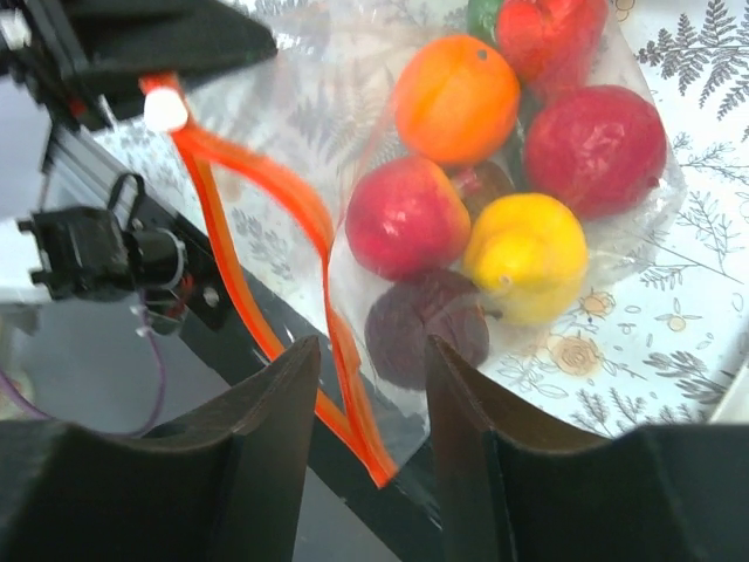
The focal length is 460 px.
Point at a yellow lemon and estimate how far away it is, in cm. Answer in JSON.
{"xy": [527, 252], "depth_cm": 23.2}
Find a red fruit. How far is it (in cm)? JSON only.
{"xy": [597, 145], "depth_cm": 22.9}
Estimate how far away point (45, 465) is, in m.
0.034
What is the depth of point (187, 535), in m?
0.058
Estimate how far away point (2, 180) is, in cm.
62.9
